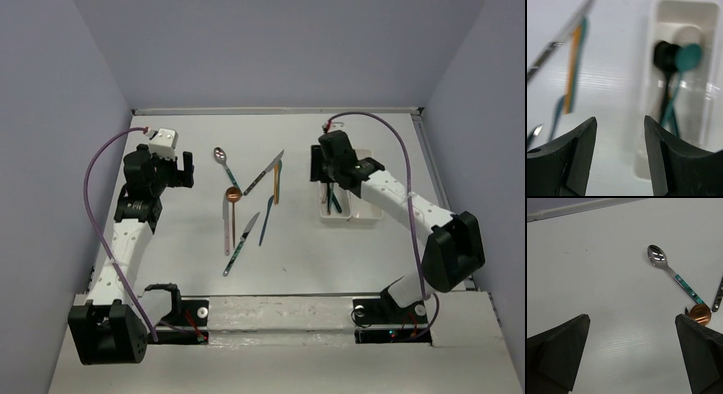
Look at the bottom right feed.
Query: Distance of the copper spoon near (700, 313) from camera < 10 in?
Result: no
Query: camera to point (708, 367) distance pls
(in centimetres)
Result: Point (708, 367) sits about 7.7 cm away.
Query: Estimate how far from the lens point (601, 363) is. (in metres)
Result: Looks like 0.334 m.
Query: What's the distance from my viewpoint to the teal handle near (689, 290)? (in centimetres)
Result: 35.2 cm.
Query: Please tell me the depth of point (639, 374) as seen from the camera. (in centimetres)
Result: About 31.7 cm.
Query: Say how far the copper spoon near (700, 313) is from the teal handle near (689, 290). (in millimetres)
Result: Close to 61 mm.
